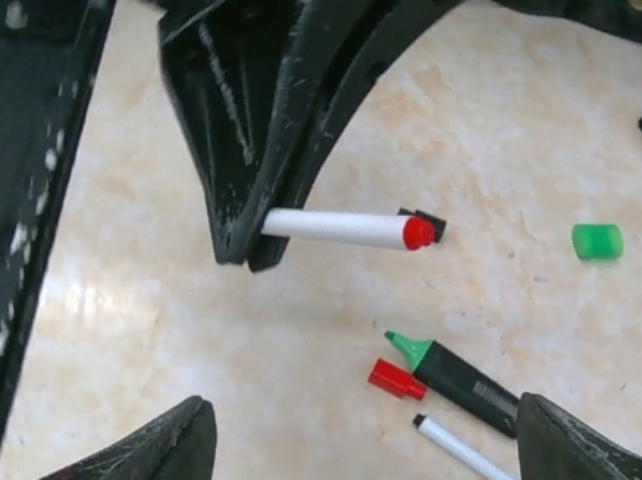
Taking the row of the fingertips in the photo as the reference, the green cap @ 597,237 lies above it.
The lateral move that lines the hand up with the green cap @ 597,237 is 15.7 cm right.
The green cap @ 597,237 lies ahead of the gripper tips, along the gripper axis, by 26.2 cm.
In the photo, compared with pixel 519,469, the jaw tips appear higher.
